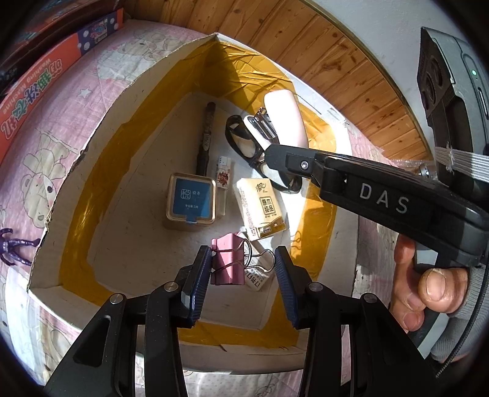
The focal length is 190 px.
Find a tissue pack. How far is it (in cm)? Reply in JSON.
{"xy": [262, 208], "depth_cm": 22.3}
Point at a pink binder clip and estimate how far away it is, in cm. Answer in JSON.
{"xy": [228, 260], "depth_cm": 10.8}
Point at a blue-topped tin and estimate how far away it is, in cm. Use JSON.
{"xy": [191, 198], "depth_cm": 16.9}
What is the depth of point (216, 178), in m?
0.24
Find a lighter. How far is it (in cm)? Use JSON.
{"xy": [222, 174], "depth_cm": 23.9}
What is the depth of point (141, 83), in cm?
11.0
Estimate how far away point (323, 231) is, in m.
0.20
